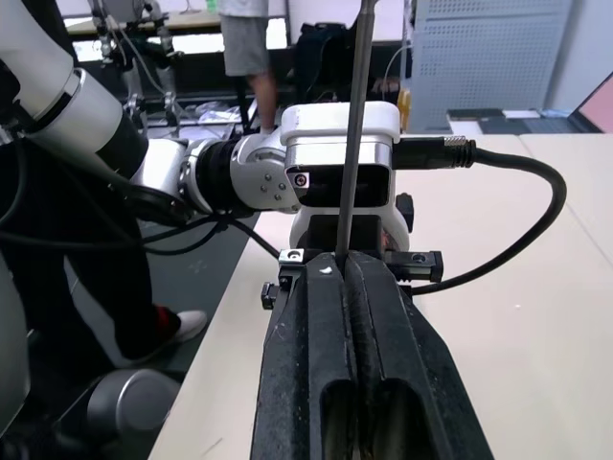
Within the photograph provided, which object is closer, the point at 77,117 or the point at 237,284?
the point at 77,117

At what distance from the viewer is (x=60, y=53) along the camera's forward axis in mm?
260

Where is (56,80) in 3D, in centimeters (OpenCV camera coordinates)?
(-16.8, -10.3, 25.5)

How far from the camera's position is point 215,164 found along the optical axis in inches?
11.98

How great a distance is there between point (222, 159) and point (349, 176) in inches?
8.38

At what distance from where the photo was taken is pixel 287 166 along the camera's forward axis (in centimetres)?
15.1

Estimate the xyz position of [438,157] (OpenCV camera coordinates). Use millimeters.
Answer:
(56, -30, 154)

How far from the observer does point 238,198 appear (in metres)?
0.307

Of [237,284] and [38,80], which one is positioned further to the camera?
[237,284]

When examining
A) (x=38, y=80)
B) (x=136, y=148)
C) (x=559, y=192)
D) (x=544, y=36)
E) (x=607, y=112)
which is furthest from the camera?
(x=544, y=36)

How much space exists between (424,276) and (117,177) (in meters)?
0.268

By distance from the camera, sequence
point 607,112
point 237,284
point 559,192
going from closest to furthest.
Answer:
point 559,192 → point 237,284 → point 607,112

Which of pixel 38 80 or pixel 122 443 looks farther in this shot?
pixel 122 443

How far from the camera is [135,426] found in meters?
0.403

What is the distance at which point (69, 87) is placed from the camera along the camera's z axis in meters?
0.263

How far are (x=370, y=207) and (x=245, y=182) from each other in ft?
0.449

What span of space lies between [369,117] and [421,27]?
4.547 ft

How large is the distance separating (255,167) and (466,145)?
6.33 inches

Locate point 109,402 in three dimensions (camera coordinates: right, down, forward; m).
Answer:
(-0.204, 0.182, 0.397)

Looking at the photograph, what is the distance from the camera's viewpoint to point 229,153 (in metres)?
0.302

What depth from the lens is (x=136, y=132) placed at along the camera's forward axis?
321 mm

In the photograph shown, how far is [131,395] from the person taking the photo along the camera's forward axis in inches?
16.04

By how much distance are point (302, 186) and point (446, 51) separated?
1.410 m
